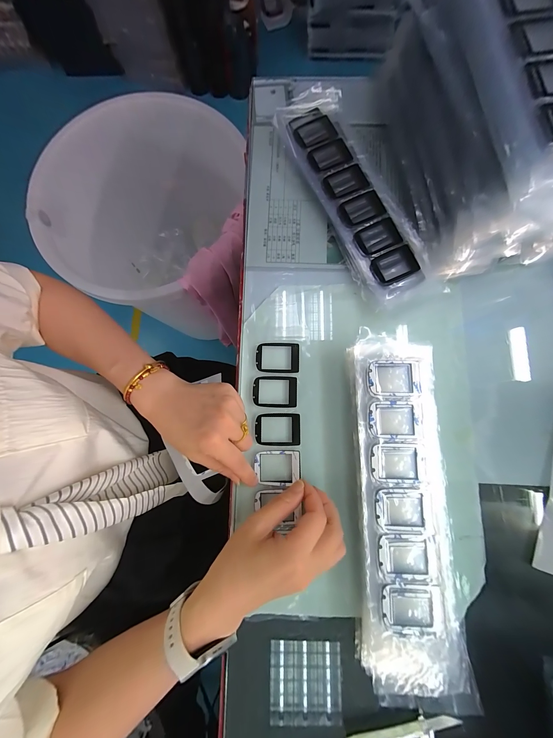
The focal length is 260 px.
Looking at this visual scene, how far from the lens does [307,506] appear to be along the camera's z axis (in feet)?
0.784

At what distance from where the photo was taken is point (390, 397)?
0.255 m

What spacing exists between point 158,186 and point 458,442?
0.997 metres

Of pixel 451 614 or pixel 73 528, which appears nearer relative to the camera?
pixel 73 528

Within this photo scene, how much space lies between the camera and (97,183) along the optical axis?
75.4 centimetres

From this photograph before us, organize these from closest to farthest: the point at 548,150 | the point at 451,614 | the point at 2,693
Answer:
the point at 2,693, the point at 548,150, the point at 451,614

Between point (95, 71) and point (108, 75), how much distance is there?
0.243 ft

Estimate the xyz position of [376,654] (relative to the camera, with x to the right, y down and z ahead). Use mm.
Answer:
(88, 252, 226)

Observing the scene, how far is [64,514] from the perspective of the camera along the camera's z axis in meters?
0.188

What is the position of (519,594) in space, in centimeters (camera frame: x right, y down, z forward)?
(32.2, 29.8, 34.0)

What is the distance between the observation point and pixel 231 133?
630 mm

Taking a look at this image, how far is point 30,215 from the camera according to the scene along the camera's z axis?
1.907 ft

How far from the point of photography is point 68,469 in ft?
0.684

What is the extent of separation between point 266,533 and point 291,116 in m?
0.497

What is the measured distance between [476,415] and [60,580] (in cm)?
42.9

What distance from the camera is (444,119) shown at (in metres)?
0.275

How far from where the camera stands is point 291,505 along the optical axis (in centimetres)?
24.3

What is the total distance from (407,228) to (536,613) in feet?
1.655

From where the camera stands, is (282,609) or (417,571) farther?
(282,609)

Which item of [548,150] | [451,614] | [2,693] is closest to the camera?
[2,693]

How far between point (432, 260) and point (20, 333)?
45.5 centimetres

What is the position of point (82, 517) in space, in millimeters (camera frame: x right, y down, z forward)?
(-152, 116, 200)

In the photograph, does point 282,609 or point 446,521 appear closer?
point 446,521
